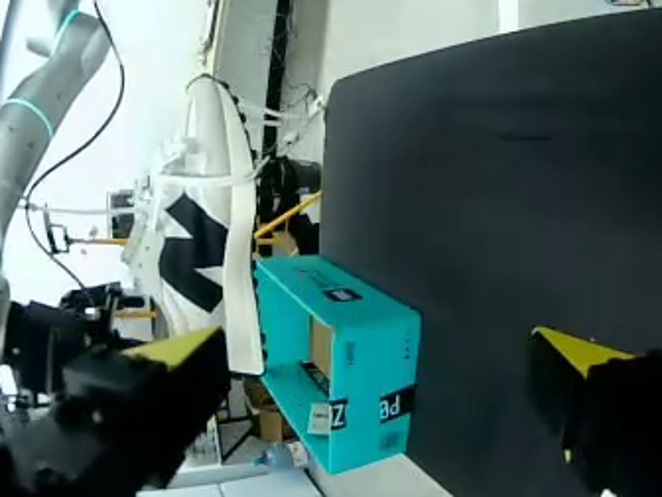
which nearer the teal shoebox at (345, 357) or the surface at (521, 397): the surface at (521, 397)
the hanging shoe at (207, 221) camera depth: 13.3 in
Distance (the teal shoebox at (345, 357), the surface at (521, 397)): 9.8 in
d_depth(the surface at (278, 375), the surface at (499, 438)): 17.7 in
